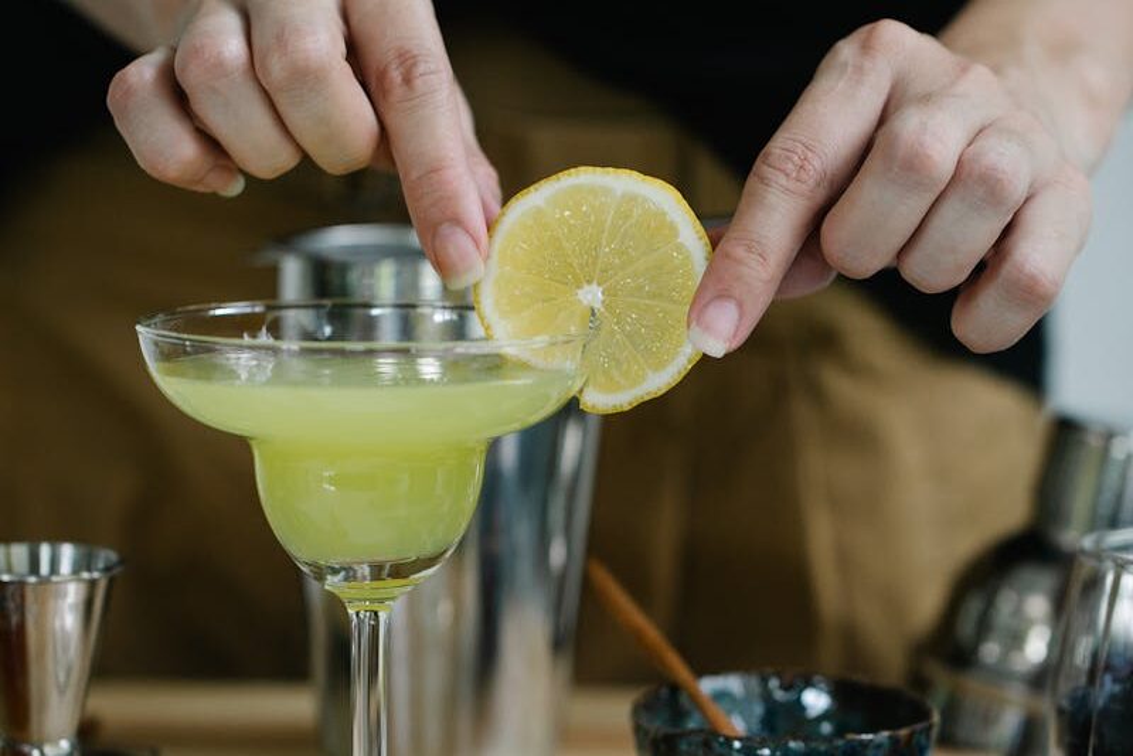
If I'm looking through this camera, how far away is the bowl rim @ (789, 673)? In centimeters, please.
The bowl rim @ (789, 673) sits about 68.6 centimeters away.

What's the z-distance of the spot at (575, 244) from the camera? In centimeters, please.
It's 63.3 centimeters away.

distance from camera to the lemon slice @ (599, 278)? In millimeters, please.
The camera is 633 millimeters from the lemon slice @ (599, 278).

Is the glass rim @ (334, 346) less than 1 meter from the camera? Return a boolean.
true

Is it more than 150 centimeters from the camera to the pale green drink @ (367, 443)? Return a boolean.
false

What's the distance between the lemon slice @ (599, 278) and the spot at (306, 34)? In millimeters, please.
I'd say 97 millimeters.

